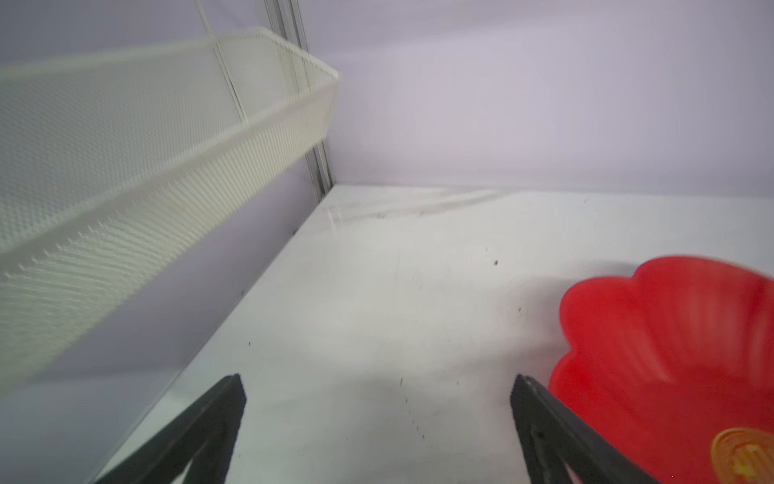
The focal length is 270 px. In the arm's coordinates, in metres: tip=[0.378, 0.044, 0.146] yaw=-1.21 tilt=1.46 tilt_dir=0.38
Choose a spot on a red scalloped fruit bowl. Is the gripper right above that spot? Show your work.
Red scalloped fruit bowl: pixel (665, 372)
Spot straight below the gripper: below the image
Gap right in the image ≈ 0.193 m
Gap up in the image ≈ 0.061 m
Image right, in the arm's axes = (cos(yaw), sin(yaw)) = (cos(-1.21), sin(-1.21)) = (0.353, -0.936)
Image up, in the arm's axes = (-sin(yaw), cos(yaw)) = (0.936, 0.353)
Move = gap right × image right + gap up × image up = 0.193 × (0.353, -0.936) + 0.061 × (0.936, 0.353) = (0.125, -0.159) m
Target = tip + move = (0.378, 0.044) + (0.125, -0.159) = (0.503, -0.115) m
Distance to move = √(0.125² + (-0.159)²) = 0.202 m
Lined up (within 0.02 m)? 0.202 ≥ 0.02, so no
